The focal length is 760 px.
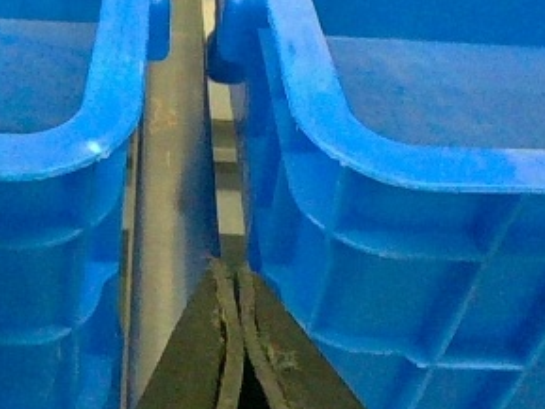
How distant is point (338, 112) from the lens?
0.194 m

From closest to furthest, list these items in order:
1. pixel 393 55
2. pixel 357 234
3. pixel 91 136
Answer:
pixel 91 136, pixel 357 234, pixel 393 55

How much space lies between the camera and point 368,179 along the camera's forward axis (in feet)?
0.620

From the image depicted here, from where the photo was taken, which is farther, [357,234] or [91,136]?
[357,234]

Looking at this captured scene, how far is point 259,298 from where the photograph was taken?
0.093 m

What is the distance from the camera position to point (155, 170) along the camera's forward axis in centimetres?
39.1

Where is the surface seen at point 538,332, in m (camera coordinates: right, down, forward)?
(0.075, 0.036, 0.236)

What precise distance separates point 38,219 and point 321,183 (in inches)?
2.86

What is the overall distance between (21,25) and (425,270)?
1.164 feet

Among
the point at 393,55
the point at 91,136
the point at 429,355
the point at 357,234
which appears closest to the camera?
the point at 91,136

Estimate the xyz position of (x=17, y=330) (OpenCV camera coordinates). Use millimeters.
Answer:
(-74, 37, 219)

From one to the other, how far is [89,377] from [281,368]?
0.202 meters

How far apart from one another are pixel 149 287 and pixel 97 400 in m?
0.076

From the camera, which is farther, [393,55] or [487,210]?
[393,55]

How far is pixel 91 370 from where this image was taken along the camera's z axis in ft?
0.883

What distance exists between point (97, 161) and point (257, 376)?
9.9cm

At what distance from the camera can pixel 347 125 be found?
0.191m

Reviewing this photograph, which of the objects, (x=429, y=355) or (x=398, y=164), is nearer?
(x=398, y=164)

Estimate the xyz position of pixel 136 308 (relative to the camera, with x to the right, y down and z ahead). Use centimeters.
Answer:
(-5.8, 4.4, 32.7)

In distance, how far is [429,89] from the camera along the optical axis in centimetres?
50.0

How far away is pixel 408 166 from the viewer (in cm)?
18.3

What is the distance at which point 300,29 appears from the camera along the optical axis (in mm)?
224

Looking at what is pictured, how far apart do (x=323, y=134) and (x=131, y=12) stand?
76 mm
